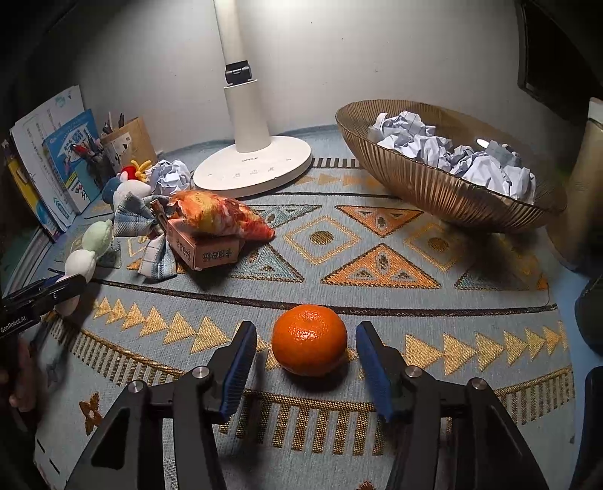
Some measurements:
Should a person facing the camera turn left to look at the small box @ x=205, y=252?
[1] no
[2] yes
1
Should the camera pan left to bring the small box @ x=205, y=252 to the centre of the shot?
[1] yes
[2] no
1
